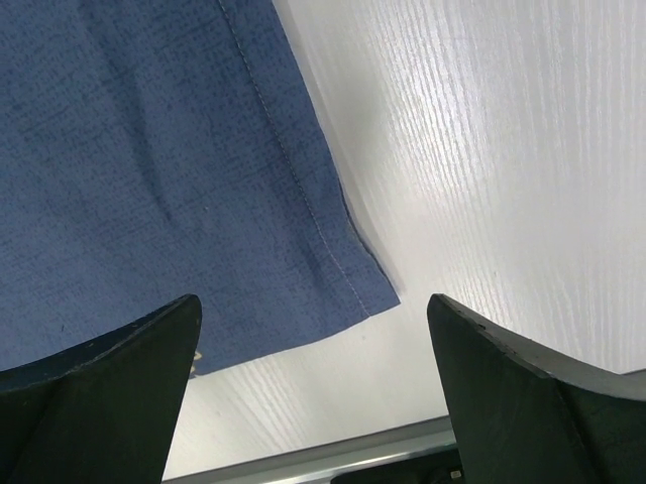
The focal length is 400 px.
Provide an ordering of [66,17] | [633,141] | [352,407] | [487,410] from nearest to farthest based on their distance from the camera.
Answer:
[487,410] → [66,17] → [633,141] → [352,407]

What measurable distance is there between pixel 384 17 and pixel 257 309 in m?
0.16

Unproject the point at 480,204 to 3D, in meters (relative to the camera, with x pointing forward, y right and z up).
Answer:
(0.202, 0.081, 0.021)

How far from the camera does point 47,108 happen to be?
17.7 cm

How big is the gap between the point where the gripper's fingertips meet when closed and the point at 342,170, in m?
0.07

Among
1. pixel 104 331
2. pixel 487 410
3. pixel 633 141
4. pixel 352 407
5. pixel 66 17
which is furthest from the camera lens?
pixel 352 407

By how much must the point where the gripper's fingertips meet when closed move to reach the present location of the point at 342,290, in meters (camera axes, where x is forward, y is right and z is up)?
(0.075, 0.015, -0.006)

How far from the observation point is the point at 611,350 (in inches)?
9.90

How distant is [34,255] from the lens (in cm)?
21.4

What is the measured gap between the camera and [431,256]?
217 millimetres

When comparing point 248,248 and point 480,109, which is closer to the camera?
point 480,109

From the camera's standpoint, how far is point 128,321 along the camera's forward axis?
0.777 ft

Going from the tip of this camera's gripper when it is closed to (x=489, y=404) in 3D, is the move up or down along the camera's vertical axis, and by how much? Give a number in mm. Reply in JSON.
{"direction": "down", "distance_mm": 19}

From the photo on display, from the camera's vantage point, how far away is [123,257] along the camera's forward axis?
0.706 ft

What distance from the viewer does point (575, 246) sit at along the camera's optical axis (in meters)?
0.21

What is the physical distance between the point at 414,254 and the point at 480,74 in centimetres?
9.4

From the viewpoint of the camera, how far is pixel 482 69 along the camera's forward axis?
0.559ft

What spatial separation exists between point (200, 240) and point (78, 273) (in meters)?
0.08

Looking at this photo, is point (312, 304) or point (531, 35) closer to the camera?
point (531, 35)

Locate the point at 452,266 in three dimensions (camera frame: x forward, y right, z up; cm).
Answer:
(22.0, 7.2, -1.2)

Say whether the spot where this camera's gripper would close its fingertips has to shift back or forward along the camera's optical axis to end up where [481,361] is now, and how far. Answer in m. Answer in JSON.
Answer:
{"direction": "back", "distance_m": 0.050}

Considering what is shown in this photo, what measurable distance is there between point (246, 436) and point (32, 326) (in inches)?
6.37

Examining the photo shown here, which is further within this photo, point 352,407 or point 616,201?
point 352,407

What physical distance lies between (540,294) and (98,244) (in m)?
0.25

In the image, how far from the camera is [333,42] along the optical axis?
0.17 meters

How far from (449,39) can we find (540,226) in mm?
107

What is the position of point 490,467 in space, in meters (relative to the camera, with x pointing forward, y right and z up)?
(0.096, 0.041, -0.054)
